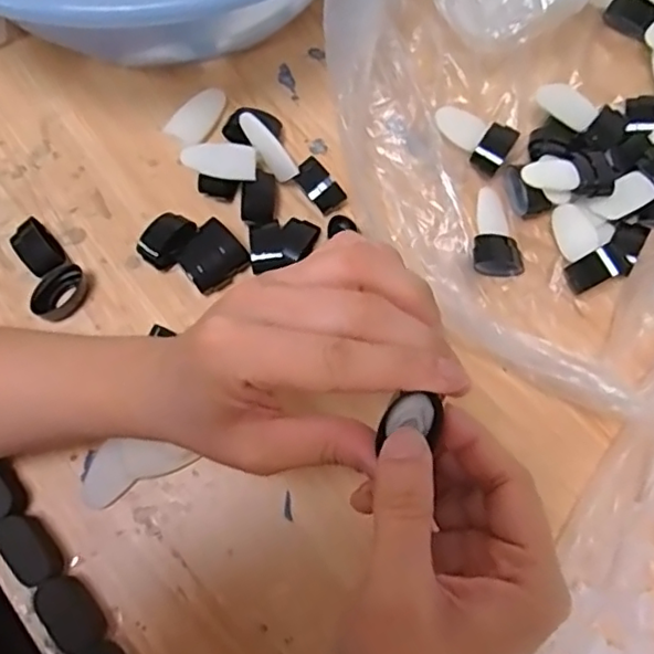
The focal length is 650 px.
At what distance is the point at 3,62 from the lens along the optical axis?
41.8cm

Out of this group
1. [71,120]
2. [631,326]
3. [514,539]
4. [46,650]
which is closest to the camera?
[514,539]

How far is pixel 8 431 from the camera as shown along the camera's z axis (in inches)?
10.96

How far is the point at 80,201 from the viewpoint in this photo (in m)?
0.389

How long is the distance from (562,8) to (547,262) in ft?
0.494

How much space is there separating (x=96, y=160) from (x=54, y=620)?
0.259 metres

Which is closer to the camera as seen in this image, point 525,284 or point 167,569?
point 167,569

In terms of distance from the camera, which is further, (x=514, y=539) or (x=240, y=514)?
(x=240, y=514)

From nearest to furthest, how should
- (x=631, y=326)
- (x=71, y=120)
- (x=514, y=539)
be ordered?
(x=514, y=539), (x=631, y=326), (x=71, y=120)

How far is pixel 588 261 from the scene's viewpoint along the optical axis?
14.34 inches

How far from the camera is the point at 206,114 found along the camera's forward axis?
1.323 ft

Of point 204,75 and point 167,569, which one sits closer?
point 167,569

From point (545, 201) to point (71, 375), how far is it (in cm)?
27.4

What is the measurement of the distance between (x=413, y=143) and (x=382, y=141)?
0.061 feet

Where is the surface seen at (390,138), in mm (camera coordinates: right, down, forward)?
(38, -114, 391)

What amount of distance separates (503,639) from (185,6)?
292 millimetres

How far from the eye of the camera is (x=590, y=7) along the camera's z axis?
0.432 meters

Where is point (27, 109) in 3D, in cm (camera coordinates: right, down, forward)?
(-18.9, -13.7, 40.7)

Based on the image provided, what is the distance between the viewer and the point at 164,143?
39.8cm

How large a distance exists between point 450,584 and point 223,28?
317 millimetres

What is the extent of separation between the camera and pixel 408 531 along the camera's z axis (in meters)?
0.195

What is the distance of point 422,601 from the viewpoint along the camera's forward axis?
0.188 m

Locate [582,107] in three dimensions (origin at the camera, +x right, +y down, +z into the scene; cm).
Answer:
(15.3, -13.2, 38.7)
